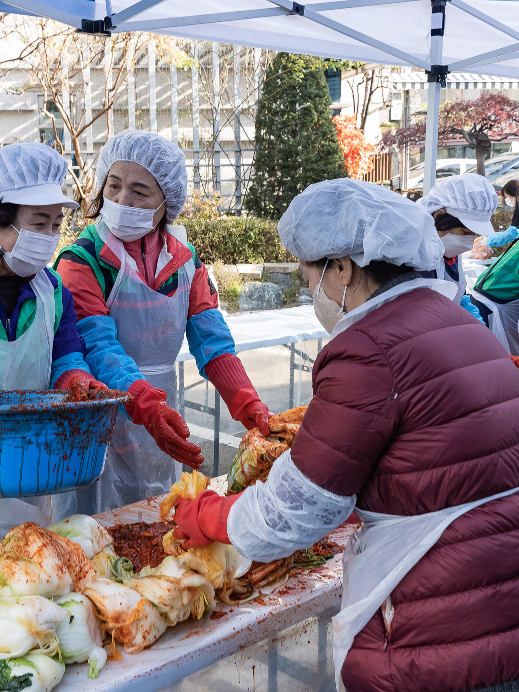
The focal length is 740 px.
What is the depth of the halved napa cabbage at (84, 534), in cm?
204.7
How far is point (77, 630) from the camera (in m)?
1.648
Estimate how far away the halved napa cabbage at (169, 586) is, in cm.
181.0
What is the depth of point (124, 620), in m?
1.725
